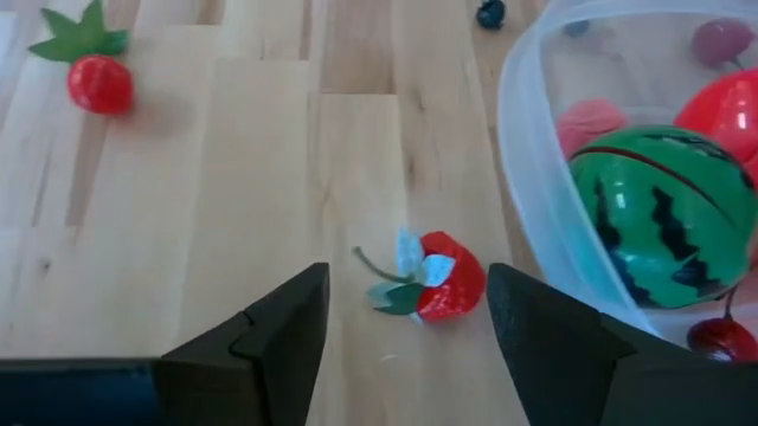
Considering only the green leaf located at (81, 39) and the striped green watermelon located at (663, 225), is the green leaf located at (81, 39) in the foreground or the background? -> the background
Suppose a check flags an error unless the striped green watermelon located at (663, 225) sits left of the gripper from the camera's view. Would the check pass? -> no
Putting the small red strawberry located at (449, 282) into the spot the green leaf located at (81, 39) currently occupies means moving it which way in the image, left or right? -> left
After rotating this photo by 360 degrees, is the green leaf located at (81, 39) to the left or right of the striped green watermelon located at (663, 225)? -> left
